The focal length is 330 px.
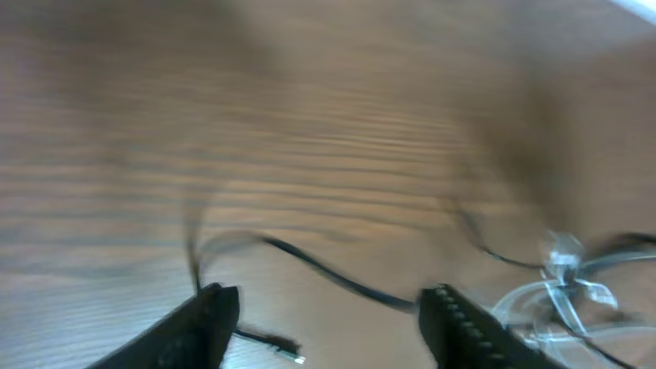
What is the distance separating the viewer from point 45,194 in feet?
0.621

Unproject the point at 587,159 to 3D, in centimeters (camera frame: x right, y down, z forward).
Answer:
(39.8, -4.0, 50.9)

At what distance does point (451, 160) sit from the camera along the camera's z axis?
35.6 cm

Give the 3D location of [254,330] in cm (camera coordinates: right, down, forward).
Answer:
(-5.7, 11.1, 25.2)

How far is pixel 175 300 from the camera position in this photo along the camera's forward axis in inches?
8.83

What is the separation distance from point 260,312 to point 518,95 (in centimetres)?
39.2

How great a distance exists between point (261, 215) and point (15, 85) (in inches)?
6.35

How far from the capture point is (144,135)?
0.701ft

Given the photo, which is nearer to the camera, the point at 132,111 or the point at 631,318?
the point at 132,111

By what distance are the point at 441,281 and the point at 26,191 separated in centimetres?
34.7

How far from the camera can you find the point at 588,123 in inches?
20.06

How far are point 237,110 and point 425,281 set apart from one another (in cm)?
24.6

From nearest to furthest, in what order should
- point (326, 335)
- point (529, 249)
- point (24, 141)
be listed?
point (24, 141) → point (326, 335) → point (529, 249)

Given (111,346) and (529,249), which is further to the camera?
(529,249)

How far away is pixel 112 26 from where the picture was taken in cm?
20.4

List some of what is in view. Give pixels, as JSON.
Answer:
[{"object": "black cable", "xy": [352, 286]}]

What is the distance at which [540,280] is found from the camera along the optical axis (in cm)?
44.7

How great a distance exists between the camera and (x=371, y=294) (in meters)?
0.306
